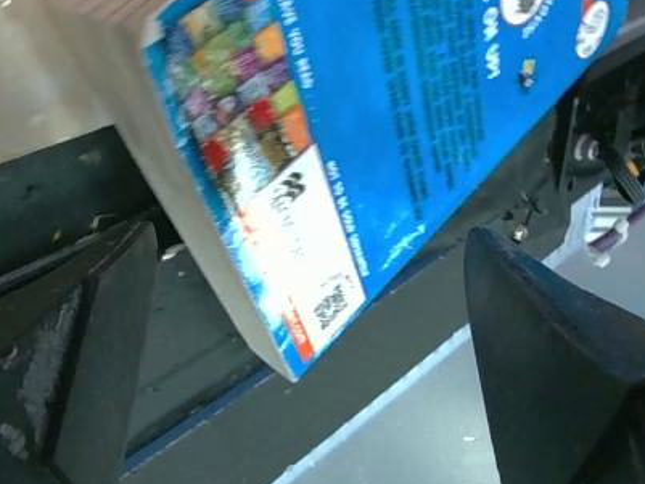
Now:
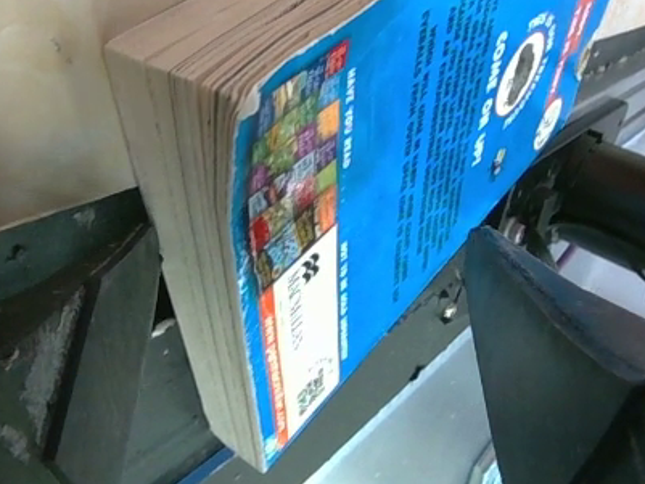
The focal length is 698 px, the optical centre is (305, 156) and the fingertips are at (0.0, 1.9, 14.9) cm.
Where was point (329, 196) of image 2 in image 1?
[295, 116]
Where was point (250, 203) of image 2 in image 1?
[195, 126]
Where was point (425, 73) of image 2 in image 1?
out of view
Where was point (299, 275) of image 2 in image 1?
[281, 194]
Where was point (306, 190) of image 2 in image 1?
[263, 111]
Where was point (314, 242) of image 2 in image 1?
[290, 161]
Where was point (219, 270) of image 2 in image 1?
[188, 191]
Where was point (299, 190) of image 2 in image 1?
[254, 111]
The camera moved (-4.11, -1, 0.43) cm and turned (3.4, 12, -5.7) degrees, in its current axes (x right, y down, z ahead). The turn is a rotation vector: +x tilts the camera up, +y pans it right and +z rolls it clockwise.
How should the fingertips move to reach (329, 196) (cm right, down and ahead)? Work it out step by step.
In image 1: (295, 116)
Lens distortion: small
With the camera's turn undone = (295, 116) rotated by (-3.4, -12, 5.7) degrees = (149, 149)
Parallax in x = 149 - 329 = -180 px
Pixels from centre = 149 - 305 = -156 px
Depth = (focal length × move right - pixels from centre × move ahead) / parallax = (698 × (-4.11) - (-156) × 0.43) / (-180) = (-2868.78 - (-67.08)) / (-180) = -2801.7 / (-180) = 15.6 cm
Right of the camera = (x - centre x) × depth / focal length = (329 - 305) × 15.6 / 698 = 0.5 cm
Down from the camera = (y - centre y) × depth / focal length = (196 - 156) × 15.6 / 698 = 0.9 cm
Offset = (right, down, depth) - fingertips = (0.5, 0.9, 15.6) - (0.0, 1.9, 14.9) = (0.5, -1.0, 0.7) cm
Between the fingers? maybe
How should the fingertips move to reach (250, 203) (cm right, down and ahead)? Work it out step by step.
In image 1: (195, 126)
Lens distortion: small
With the camera's turn undone = (195, 126) rotated by (-3.4, -12, 5.7) degrees = (40, 148)
Parallax in x = 40 - 250 = -210 px
Pixels from centre = 40 - 305 = -265 px
Depth = (focal length × move right - pixels from centre × move ahead) / parallax = (698 × (-4.11) - (-265) × 0.43) / (-210) = (-2868.78 - (-113.95)) / (-210) = -2754.83 / (-210) = 13.1 cm
Right of the camera = (x - centre x) × depth / focal length = (250 - 305) × 13.1 / 698 = -1.0 cm
Down from the camera = (y - centre y) × depth / focal length = (203 - 156) × 13.1 / 698 = 0.9 cm
Offset = (right, down, depth) - fingertips = (-1.0, 0.9, 13.1) - (0.0, 1.9, 14.9) = (-1.0, -1.0, -1.8) cm
Between the fingers? no
